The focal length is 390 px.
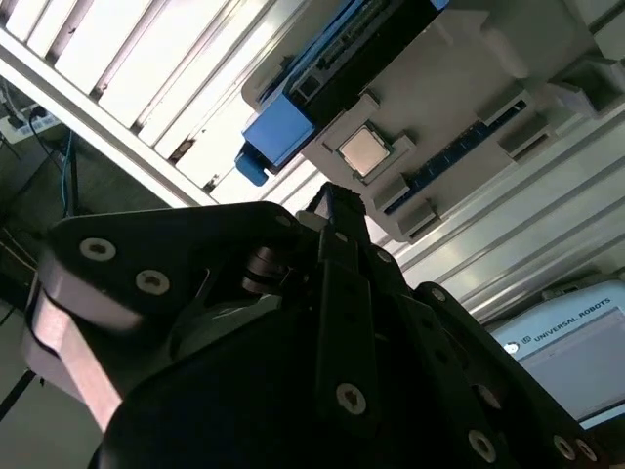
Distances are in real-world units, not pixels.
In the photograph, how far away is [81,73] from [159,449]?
1.151ft

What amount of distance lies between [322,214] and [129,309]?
0.286ft

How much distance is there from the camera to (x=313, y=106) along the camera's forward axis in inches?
6.70

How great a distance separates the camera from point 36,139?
3.853 ft

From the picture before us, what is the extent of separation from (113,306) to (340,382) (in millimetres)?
42

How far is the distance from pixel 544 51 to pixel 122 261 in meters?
0.183

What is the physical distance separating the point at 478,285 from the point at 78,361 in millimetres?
414

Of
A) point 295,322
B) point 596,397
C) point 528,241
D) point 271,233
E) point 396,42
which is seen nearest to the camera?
point 295,322

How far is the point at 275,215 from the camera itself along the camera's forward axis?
115 millimetres

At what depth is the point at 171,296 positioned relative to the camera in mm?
74

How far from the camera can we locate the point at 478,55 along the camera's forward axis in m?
0.292

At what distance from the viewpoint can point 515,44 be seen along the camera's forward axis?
16.3 cm

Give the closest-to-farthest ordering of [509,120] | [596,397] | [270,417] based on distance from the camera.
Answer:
[270,417] < [509,120] < [596,397]

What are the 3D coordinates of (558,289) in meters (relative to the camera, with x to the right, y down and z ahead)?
(0.261, 0.060, 0.404)

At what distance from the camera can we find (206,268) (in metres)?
0.096

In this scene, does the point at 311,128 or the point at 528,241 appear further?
the point at 528,241

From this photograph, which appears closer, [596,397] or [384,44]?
[384,44]

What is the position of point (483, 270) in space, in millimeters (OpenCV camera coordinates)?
(183, 39, 407)

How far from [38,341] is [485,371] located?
0.348ft

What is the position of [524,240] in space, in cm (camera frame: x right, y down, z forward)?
(21.5, 0.8, 38.7)

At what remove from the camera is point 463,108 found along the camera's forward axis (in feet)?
1.024

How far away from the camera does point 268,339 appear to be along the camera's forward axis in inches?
3.02

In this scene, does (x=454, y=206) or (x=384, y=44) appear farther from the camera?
(x=454, y=206)
